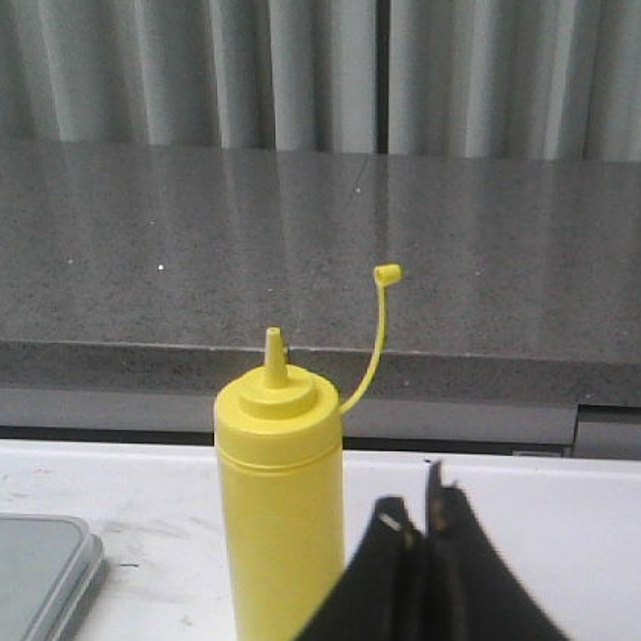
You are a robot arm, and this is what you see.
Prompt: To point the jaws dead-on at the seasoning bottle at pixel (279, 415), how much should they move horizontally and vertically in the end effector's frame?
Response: Left by 6.6 centimeters, down by 8.6 centimeters

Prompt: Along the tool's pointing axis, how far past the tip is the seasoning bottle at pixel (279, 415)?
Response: 22.4 centimeters

